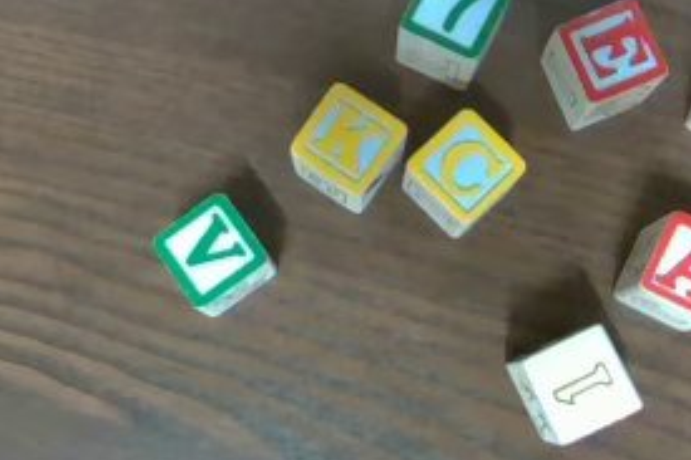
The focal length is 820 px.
[request] Any idea how wide the yellow cube @ x=348, y=144 is? Use millimeters.
[reply] 34 mm
[request] Find the distance between the wooden cube @ x=606, y=64 and the camera. Use millimeters.
[reply] 273 mm
[request] What's the depth to the yellow cube @ x=348, y=144? Use millimeters.
[reply] 277 mm
[request] If you measured straight from the wooden cube @ x=606, y=64 to the yellow cube @ x=348, y=144 with a ruler, what would you get? Use millimeters.
[reply] 91 mm
